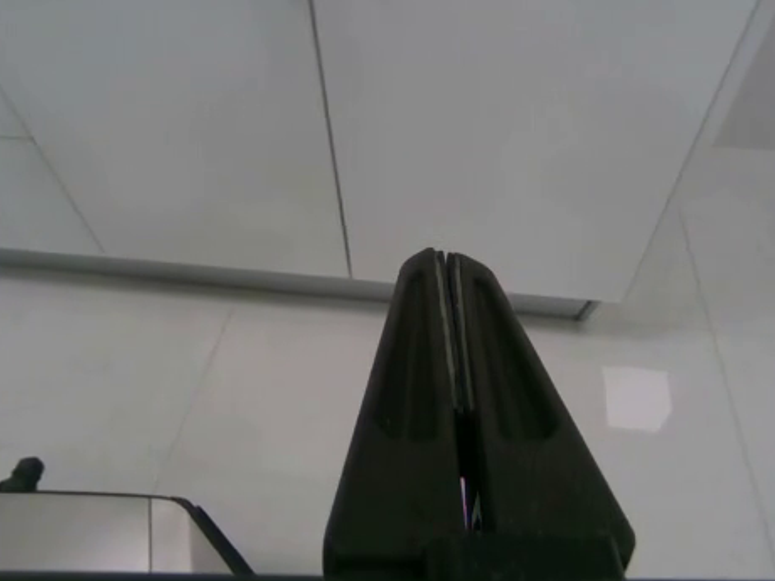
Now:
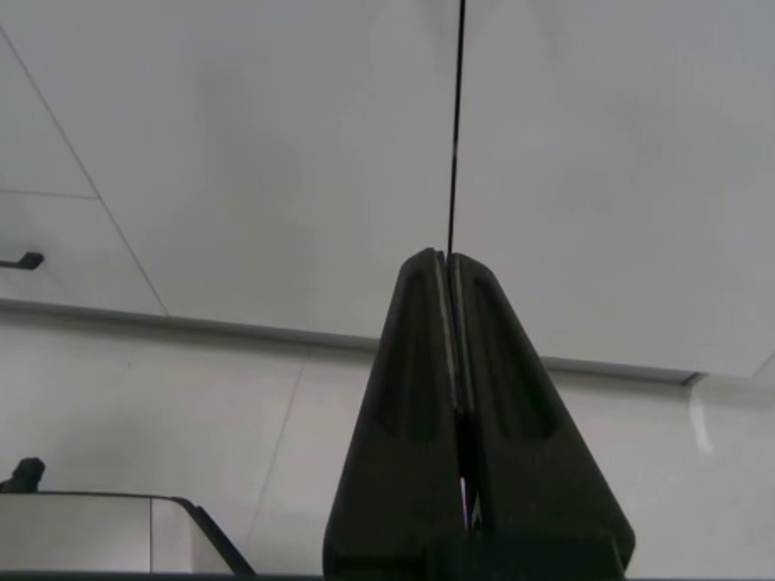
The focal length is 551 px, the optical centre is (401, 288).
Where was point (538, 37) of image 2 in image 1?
out of view
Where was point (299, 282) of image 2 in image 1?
[213, 218]
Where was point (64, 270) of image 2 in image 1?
[6, 211]
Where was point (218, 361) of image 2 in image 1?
[154, 303]
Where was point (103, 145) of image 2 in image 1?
[26, 87]
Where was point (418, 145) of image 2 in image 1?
[291, 81]
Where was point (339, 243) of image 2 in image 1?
[241, 178]
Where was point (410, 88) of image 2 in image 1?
[274, 28]
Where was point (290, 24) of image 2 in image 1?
out of view
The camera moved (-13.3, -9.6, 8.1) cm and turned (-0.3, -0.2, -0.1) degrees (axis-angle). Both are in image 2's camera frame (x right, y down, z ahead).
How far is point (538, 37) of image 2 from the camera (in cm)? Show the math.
In image 1: out of view, so can't triangulate
Depth by eye ≈ 42.5 cm
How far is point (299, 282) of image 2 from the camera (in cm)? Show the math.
In image 1: (213, 218)
Lens distortion: small
Without the rotation = (213, 218) rotated by (0.3, 0.2, 0.1) degrees = (215, 215)
Shift in x = 215 − 299 = -84 px
Pixels from centre = 215 − 401 = -186 px
Depth = (focal length × move right − pixels from centre × move ahead) / shift = (551 × (-13.3) − (-186) × 8.1) / (-84) = (-7328.3 − (-1506.6)) / (-84) = -5821.7 / (-84) = 69.3 cm
